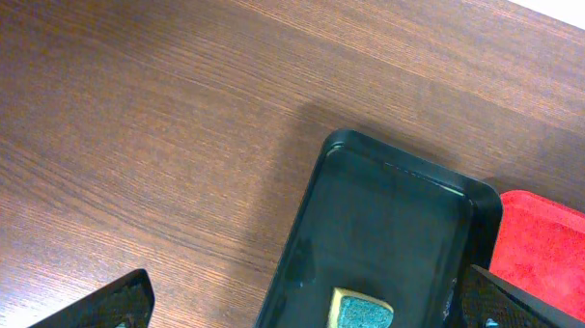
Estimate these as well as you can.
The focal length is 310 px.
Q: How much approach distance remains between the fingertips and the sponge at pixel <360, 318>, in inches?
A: Around 4.9 inches to go.
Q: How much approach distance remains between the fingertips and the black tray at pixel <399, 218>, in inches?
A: Around 8.1 inches to go.
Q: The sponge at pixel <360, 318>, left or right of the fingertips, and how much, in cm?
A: It's 4.7 centimetres to the right.
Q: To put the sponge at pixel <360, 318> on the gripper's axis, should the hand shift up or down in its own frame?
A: For pointing at the sponge at pixel <360, 318>, the required vertical shift in the end effector's frame is down.
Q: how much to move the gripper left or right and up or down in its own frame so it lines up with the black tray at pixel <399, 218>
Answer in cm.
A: Move 9.6 centimetres to the right and 11.6 centimetres down.
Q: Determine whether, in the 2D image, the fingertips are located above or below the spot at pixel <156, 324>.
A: In the 2D image, the fingertips are above the spot at pixel <156, 324>.
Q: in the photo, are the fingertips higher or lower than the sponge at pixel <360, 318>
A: In the photo, the fingertips appear higher than the sponge at pixel <360, 318>.
